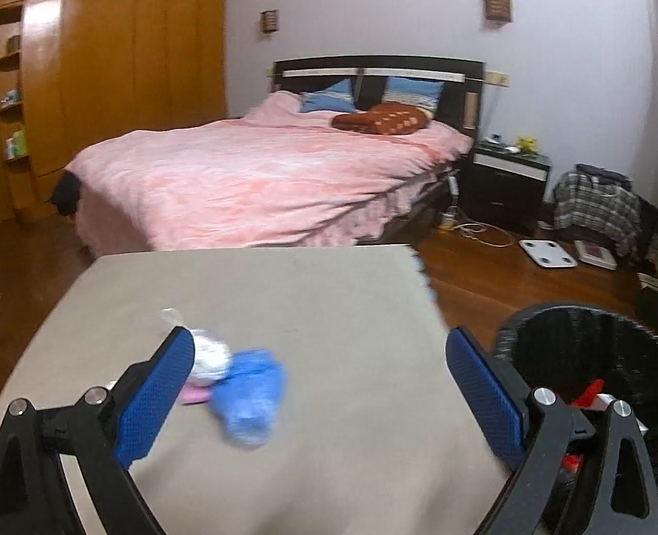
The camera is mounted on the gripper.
Question: Not the pixel distance, the real one: how far is the nightstand at (x=508, y=179) from the point at (x=375, y=208)?
Answer: Roughly 1092 millimetres in a straight line.

Question: How far into the scene is the grey table at (x=329, y=319), counting from the camera?
Answer: I'd estimate 392 millimetres.

Question: What is the direct line distance between the grey table at (x=329, y=319) and the crumpled blue wad at (x=250, y=390)?
Answer: ~155 millimetres

Question: Straight-line distance, the white scale at (x=547, y=255) to the point at (x=431, y=331)?
Answer: About 1576 millimetres, straight-line.

Question: What depth does the camera see the crumpled blue wad at (x=250, y=390) at?
Answer: I'd estimate 260 millimetres.

Question: camera to the knotted bag at (x=209, y=356) distance pls
Answer: It's roughly 262 millimetres from the lens.

Question: Tell me the distance from the viewpoint to the point at (x=423, y=18).
Answer: Looks like 1756 millimetres.

